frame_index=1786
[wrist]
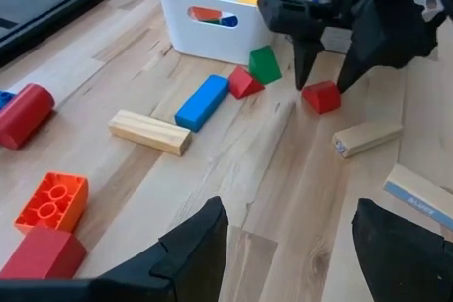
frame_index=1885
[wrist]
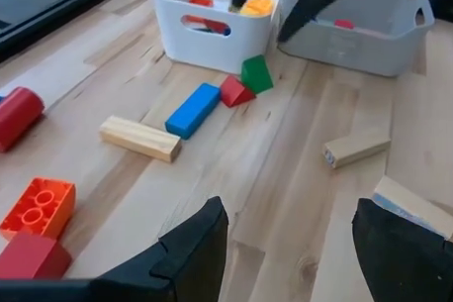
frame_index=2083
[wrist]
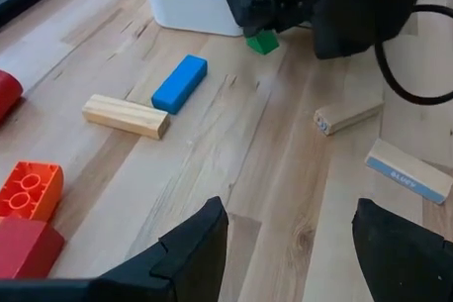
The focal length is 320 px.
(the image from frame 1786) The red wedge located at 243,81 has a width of 33 millimetres.
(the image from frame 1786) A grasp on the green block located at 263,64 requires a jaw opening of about 36 millimetres.
